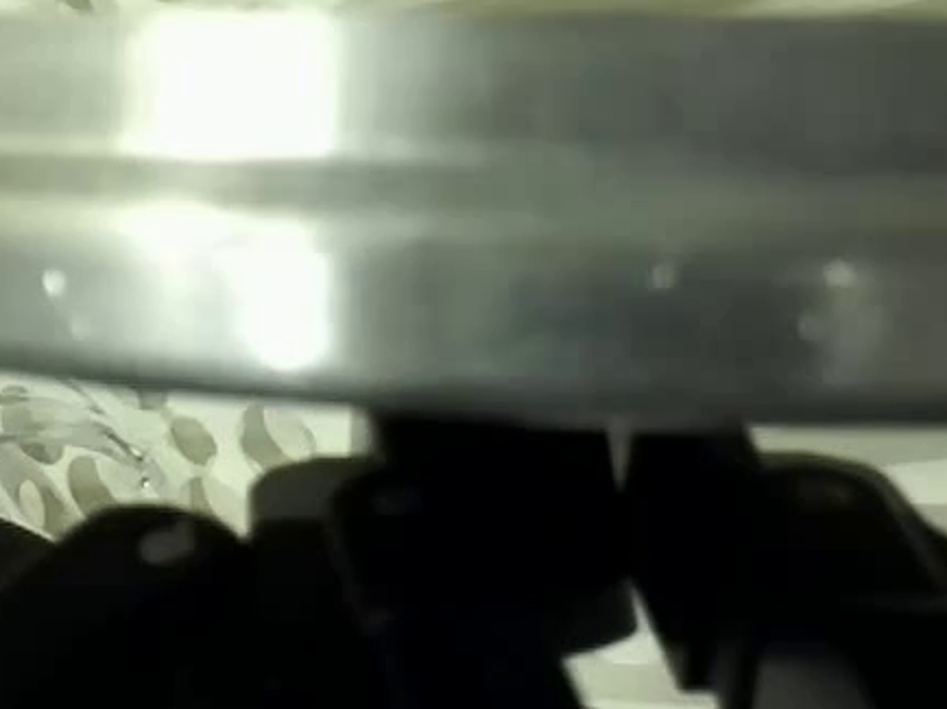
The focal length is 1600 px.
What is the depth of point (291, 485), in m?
0.142
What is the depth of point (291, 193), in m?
0.098
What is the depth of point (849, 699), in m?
0.099
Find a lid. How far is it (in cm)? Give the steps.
Position in the image: (579, 238)
Edges: (600, 421), (608, 15)
Size in the image = √((608 - 600)² + (421 - 15)²) = 406 px
Physical size ≈ 2.4 cm
Distance from the camera = focal length × physical size / size in the image = 1600 × 2.4 / 406 = 9.5 cm
